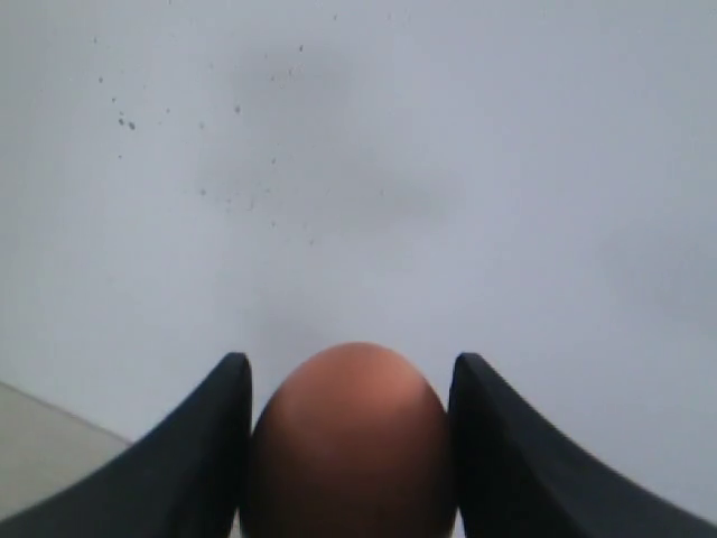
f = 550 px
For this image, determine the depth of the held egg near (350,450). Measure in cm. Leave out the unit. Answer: 9.4
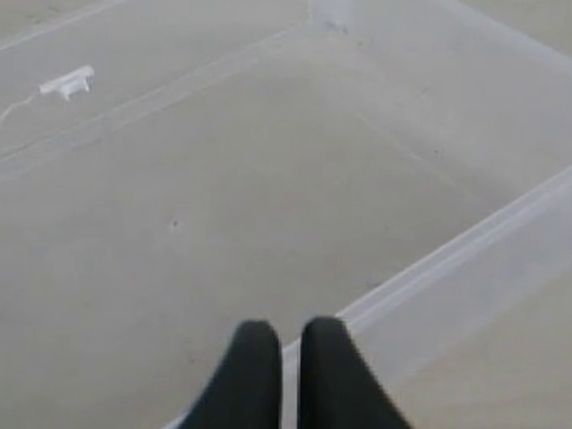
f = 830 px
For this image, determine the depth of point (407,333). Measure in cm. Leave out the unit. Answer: 30.2
